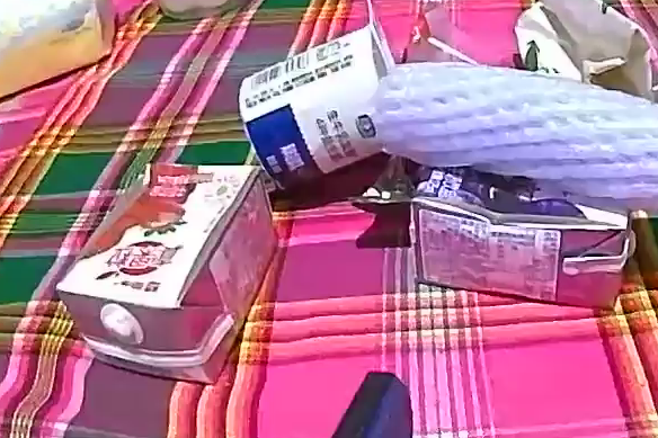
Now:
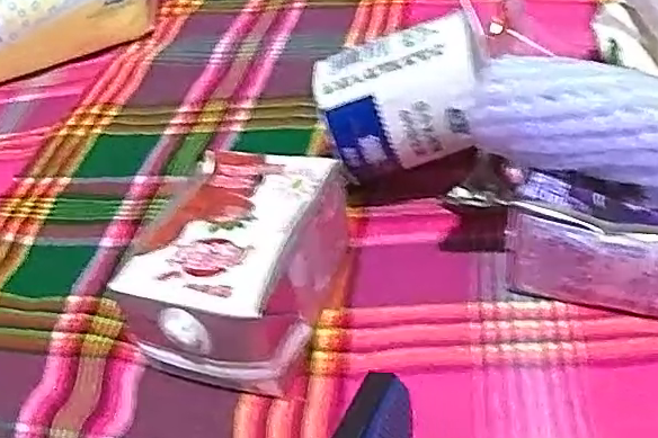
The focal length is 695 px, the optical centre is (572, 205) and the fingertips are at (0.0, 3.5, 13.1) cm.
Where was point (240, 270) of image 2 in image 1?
[167, 268]
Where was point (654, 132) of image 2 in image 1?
[535, 127]
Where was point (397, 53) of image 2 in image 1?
[311, 66]
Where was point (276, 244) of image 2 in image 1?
[199, 244]
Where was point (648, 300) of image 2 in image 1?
[541, 285]
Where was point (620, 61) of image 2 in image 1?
[536, 62]
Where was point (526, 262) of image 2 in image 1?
[428, 254]
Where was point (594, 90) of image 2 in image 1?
[481, 91]
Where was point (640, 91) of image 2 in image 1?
[524, 90]
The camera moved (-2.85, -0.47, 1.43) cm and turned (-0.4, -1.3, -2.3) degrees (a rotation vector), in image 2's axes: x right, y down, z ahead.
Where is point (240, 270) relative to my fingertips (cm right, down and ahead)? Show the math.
Same point in image 1: (167, 268)
Lens distortion: too large to triangulate
Depth ≈ 17.2 cm
Right of the camera ≈ -9.0 cm
Down from the camera ≈ 1.8 cm
Offset = (right, down, depth) - fingertips = (-9.0, 1.8, 17.2) - (0.0, 3.5, 13.1) = (-9.0, -1.7, 4.1) cm
Between the fingers? no
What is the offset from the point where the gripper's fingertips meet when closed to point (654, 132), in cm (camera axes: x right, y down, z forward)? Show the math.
Same point in image 1: (535, 127)
Lens distortion: small
Corrected for the turn = (535, 127) rotated by (0.4, 1.3, 2.3) degrees = (554, 121)
Disparity in x = 554 - 654 = -100 px
Pixels from centre = 554 - 572 = -18 px
Depth = (focal length × move right - pixels from centre × move ahead) / disparity = (695 × (-2.85) - (-18) × 1.43) / (-100) = (-1980.75 - (-25.74)) / (-100) = -1955.01 / (-100) = 19.6 cm
Right of the camera = (x - centre x) × depth / focal length = (654 - 572) × 19.6 / 695 = 2.3 cm
Down from the camera = (y - centre y) × depth / focal length = (132 - 205) × 19.6 / 695 = -2.1 cm
Offset = (right, down, depth) - fingertips = (2.3, -2.1, 19.6) - (0.0, 3.5, 13.1) = (2.3, -5.6, 6.5) cm
Between the fingers? no
